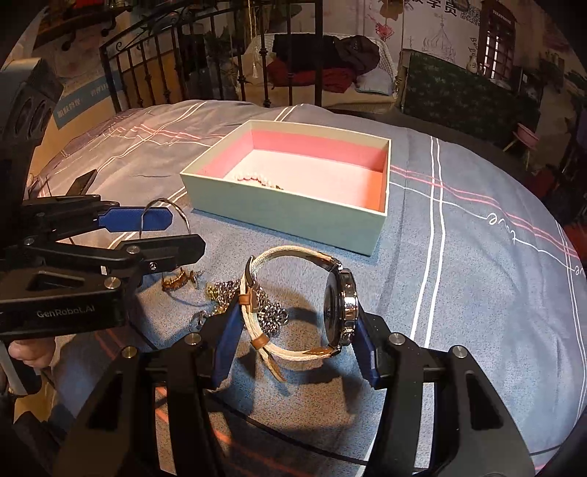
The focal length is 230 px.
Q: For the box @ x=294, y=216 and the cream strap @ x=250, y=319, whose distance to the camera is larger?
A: The box.
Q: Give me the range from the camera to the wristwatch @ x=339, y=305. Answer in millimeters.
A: 94 millimeters.
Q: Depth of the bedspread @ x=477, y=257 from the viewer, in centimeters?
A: 18.1 centimeters.
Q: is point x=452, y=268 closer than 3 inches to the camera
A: Nope.
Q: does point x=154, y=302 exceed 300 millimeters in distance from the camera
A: Nope.
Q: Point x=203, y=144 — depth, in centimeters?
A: 37.9 centimeters.
